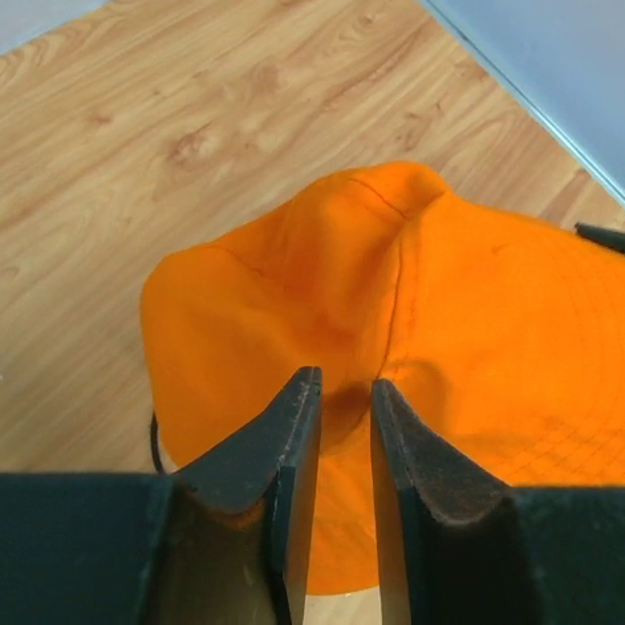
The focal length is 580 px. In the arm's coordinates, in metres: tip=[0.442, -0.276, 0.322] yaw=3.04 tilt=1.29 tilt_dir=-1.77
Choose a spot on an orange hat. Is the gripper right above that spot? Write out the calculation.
Orange hat: pixel (465, 307)
Going straight down, the gripper lands at: (333, 392)
Error right in the image ≈ 0.040 m
Error up in the image ≈ 0.030 m
Image right, in the arm's axes = (cos(yaw), sin(yaw)) = (cos(3.04), sin(3.04)) = (-0.995, 0.101)
Image up, in the arm's axes = (-sin(yaw), cos(yaw)) = (-0.101, -0.995)
Move = error right × image right + error up × image up = 0.040 × (-0.995, 0.101) + 0.030 × (-0.101, -0.995) = (-0.043, -0.026) m
Target = tip + move = (0.442, -0.276) + (-0.043, -0.026) = (0.399, -0.302) m
Length of the move = √((-0.043)² + (-0.026)²) = 0.050 m
Lined up (within 0.02 m)? 0.050 ≥ 0.02, so no
